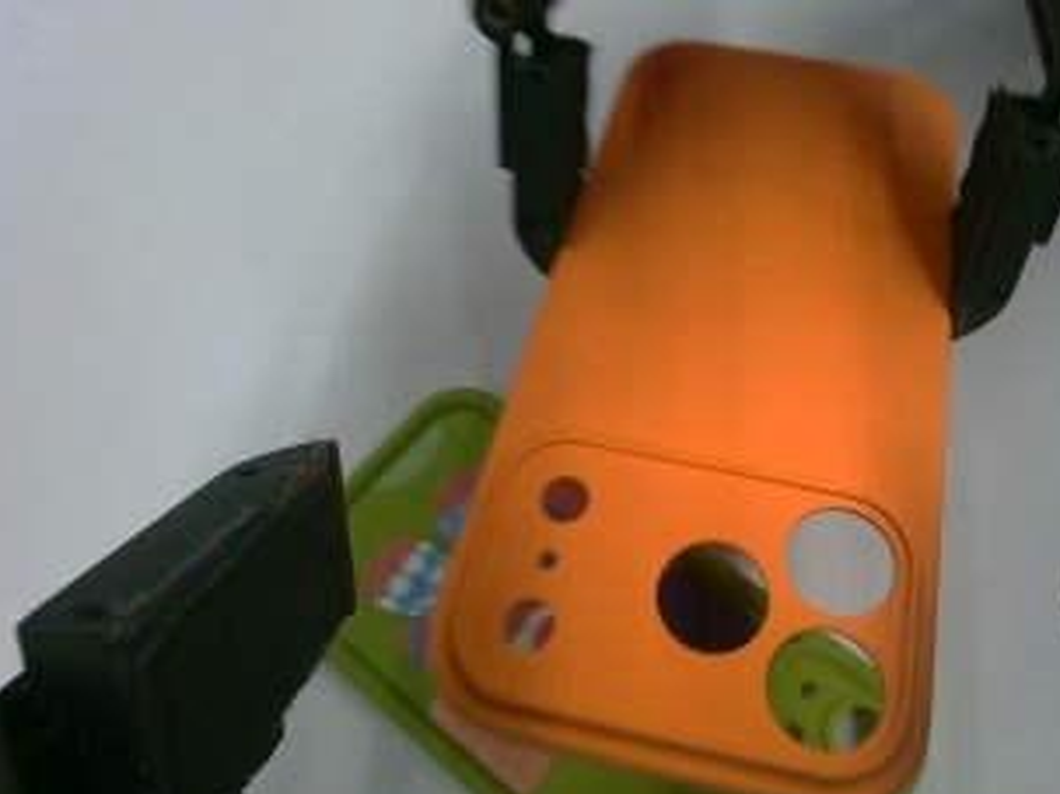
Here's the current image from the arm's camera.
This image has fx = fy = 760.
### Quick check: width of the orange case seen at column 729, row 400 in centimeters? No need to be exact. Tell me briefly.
About 7 cm, judging by the image.

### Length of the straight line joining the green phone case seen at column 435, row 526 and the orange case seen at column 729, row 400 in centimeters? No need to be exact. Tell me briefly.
10 cm

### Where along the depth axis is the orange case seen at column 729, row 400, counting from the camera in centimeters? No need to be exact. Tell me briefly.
13 cm or so.

